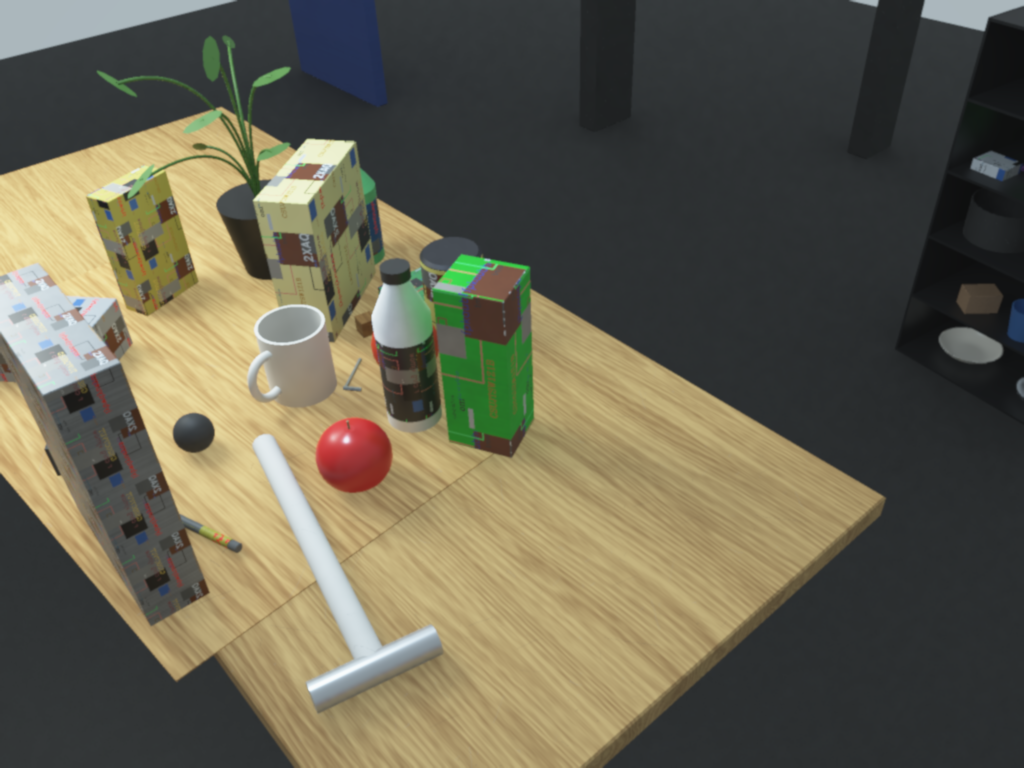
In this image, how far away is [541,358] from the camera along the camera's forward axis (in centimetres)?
108.6

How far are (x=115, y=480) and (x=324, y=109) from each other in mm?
3621

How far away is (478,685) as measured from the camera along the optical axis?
74.5 cm

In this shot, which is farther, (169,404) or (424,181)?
(424,181)

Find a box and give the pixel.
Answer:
[486,353]

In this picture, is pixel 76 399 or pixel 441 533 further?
pixel 441 533

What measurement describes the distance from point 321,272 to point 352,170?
0.15 meters

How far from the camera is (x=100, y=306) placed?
1084 millimetres

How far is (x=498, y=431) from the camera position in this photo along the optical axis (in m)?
0.93

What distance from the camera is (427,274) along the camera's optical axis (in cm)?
106.4

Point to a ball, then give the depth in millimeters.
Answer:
(193, 432), 949 millimeters

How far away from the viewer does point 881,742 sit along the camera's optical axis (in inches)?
64.65

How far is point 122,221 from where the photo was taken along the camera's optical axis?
1.11 meters

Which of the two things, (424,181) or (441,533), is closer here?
(441,533)

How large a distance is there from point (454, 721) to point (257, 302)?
674mm

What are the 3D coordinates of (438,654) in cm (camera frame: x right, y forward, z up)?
(-6.1, 75.5, -22.4)

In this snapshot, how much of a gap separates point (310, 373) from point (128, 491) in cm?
31.3

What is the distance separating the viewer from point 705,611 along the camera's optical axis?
31.26 inches

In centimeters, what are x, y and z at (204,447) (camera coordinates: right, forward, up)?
(-32.5, 96.3, -6.7)
